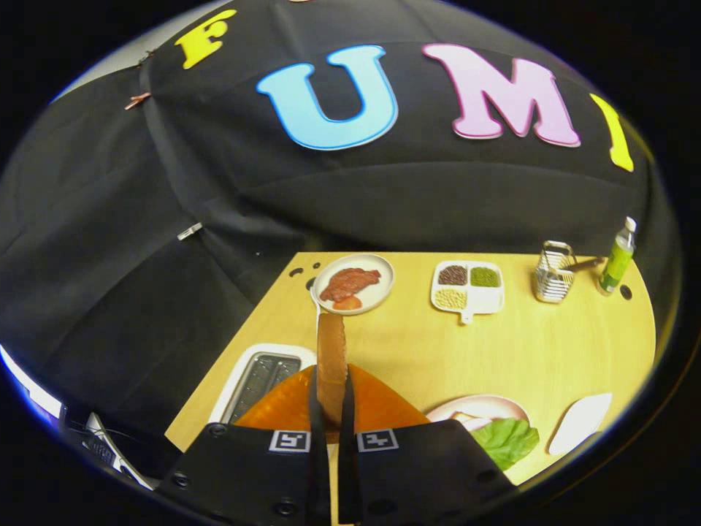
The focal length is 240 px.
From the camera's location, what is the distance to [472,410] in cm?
25.6

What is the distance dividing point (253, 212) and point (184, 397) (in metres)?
0.857

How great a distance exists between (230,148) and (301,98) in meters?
0.290

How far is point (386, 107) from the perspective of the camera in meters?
0.421

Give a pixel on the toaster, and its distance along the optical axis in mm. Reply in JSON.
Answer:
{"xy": [258, 376], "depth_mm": 246}

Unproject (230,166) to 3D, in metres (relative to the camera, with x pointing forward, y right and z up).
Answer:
(0.635, -0.373, 0.356)

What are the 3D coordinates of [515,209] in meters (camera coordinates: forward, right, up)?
(0.495, 0.427, 0.162)

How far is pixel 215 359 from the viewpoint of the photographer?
2.548ft

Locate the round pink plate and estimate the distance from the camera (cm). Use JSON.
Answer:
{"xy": [480, 404], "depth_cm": 26.3}

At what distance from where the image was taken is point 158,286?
609 millimetres

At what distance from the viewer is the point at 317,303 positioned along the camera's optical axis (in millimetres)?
532

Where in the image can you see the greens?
[504,441]

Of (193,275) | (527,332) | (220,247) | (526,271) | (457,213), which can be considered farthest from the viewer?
(220,247)

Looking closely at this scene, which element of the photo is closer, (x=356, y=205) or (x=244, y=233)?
(x=356, y=205)

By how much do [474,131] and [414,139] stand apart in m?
0.146

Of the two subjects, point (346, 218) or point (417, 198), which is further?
point (346, 218)

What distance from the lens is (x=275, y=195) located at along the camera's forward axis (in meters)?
0.682

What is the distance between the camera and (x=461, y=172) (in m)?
0.488

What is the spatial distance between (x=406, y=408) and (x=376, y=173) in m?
0.577

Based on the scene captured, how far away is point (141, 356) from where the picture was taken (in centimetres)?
50.5
